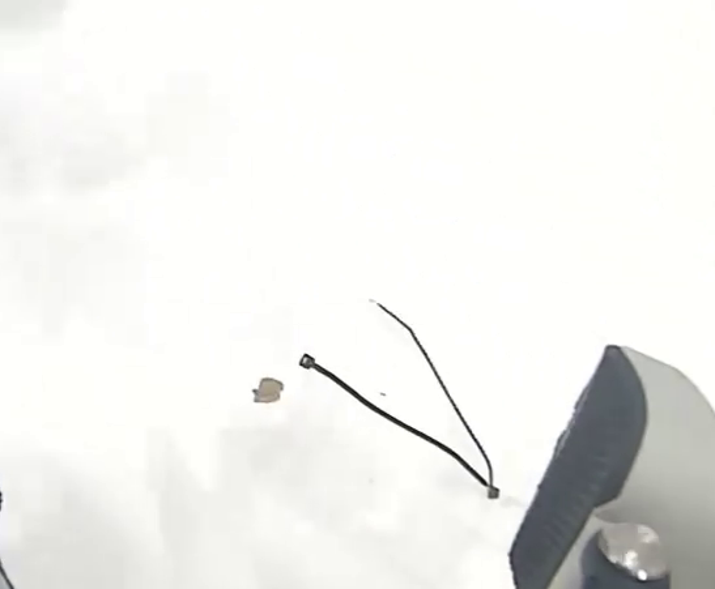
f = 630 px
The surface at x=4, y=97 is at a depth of 32 cm.
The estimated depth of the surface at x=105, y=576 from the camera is 24 cm.
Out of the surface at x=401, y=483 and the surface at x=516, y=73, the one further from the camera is the surface at x=516, y=73.
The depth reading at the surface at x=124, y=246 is 29 cm.
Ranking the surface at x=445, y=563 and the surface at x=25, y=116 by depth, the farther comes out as the surface at x=25, y=116.
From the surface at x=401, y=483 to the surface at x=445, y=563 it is 3 cm.
